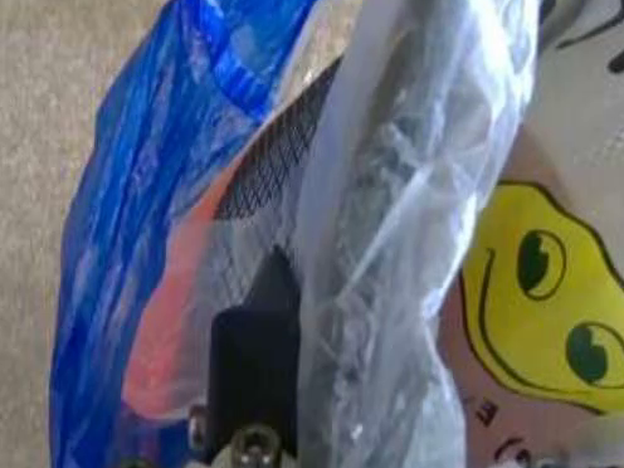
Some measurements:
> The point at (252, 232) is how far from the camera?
0.152 m
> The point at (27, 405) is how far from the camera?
0.352 m
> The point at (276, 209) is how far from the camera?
0.150 m
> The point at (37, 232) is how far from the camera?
0.386 m
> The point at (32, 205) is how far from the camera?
0.389 m
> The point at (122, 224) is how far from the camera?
0.183 m
